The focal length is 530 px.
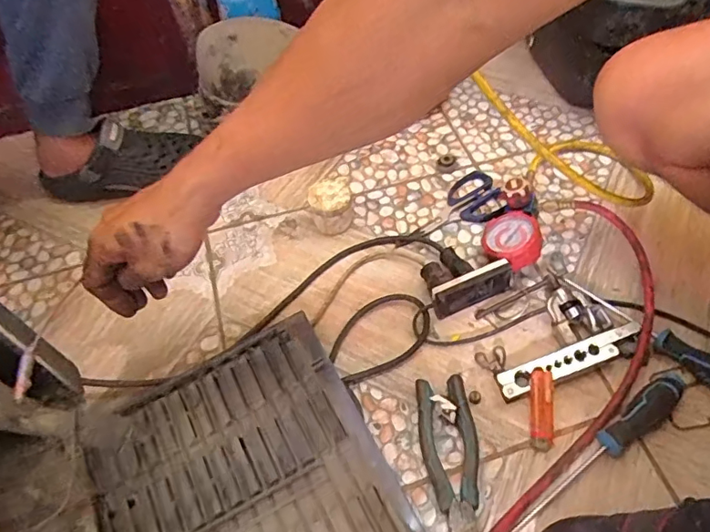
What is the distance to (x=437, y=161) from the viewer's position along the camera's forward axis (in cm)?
76.3

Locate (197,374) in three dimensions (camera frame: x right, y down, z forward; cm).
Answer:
(-16.7, 11.6, 57.8)

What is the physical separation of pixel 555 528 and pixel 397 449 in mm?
165

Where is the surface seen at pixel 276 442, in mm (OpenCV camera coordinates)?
(-76, 174, 529)

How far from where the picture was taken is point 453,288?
1.970ft

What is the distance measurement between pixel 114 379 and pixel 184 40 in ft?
1.718

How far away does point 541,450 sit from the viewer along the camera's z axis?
52.1cm

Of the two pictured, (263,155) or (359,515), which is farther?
(359,515)

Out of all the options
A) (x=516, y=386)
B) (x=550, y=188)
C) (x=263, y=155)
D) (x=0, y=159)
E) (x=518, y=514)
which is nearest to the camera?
(x=263, y=155)

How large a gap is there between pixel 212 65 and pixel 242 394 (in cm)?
41.7

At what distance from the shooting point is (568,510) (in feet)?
1.609

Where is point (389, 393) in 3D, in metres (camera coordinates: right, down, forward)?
(0.039, 0.140, 0.576)

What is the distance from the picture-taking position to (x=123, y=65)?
2.695 ft

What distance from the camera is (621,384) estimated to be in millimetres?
549

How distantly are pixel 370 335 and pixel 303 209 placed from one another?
22.8 centimetres

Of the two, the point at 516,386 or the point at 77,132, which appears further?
the point at 77,132

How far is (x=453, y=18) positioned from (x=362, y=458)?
399 millimetres

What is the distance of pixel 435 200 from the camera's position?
2.413 ft

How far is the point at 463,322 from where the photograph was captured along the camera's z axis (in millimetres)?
621

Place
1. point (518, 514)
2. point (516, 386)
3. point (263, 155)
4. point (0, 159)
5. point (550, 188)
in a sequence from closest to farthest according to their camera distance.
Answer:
point (263, 155) → point (518, 514) → point (516, 386) → point (550, 188) → point (0, 159)

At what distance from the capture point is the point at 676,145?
0.481m

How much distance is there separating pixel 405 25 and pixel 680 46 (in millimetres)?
323

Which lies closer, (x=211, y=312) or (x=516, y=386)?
(x=516, y=386)
